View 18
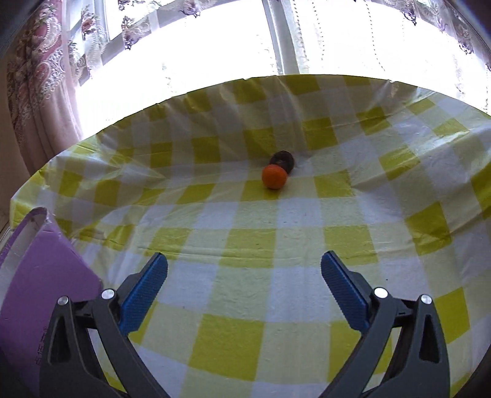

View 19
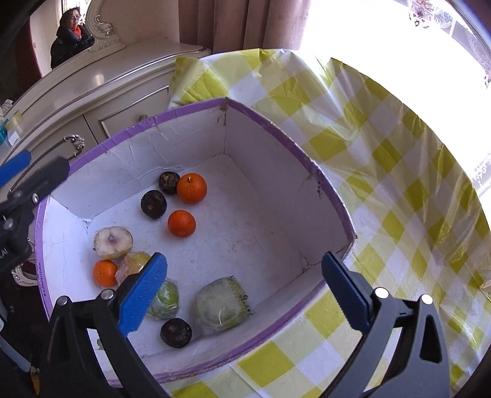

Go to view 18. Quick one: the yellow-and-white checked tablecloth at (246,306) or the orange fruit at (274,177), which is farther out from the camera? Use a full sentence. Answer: Seen from the camera, of the orange fruit at (274,177) and the yellow-and-white checked tablecloth at (246,306) the further one is the orange fruit.
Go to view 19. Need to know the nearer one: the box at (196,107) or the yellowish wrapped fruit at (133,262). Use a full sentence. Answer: Measured from the camera, the closer of the box at (196,107) and the yellowish wrapped fruit at (133,262) is the yellowish wrapped fruit.
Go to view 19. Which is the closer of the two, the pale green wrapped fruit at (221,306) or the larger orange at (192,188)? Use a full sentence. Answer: Of the pale green wrapped fruit at (221,306) and the larger orange at (192,188), the lower depth value goes to the pale green wrapped fruit.
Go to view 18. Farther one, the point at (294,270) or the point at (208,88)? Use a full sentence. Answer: Of the point at (294,270) and the point at (208,88), the more distant from the viewpoint is the point at (208,88).
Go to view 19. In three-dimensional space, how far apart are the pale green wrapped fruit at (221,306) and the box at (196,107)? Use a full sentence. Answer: distance from the pale green wrapped fruit at (221,306) to the box at (196,107) is roughly 24.3 centimetres
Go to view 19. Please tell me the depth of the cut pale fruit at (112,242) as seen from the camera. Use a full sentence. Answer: The range from the camera to the cut pale fruit at (112,242) is 20.9 centimetres.
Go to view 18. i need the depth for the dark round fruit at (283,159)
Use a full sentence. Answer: From where the picture was taken, the dark round fruit at (283,159) is about 30.7 centimetres away.
